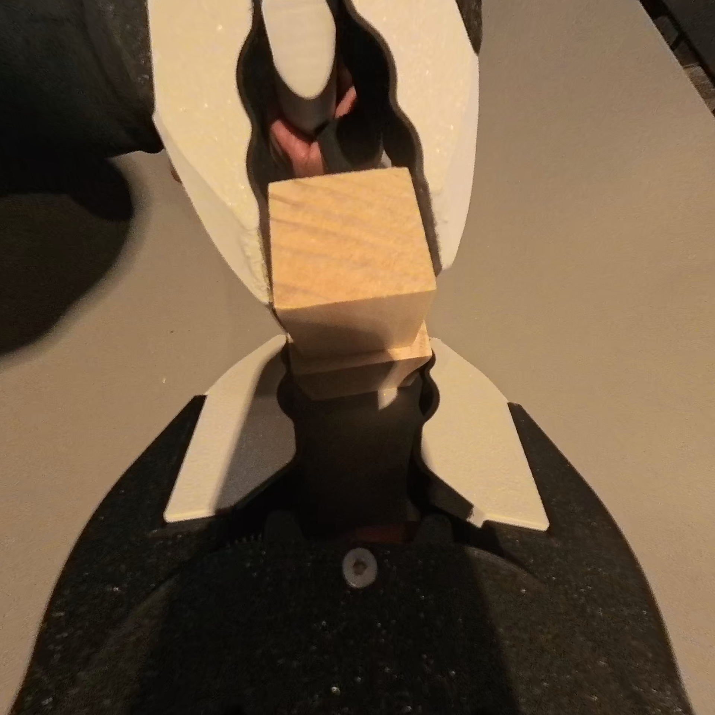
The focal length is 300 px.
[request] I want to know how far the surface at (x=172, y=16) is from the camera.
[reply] 76 mm.
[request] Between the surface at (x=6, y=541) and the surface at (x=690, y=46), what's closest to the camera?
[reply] The surface at (x=6, y=541).
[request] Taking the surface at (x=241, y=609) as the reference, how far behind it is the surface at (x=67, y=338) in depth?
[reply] 117 mm.
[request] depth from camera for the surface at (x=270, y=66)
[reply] 87 mm.
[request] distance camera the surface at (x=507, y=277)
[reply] 173 mm.
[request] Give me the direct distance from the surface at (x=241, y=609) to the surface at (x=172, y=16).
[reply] 130 mm.
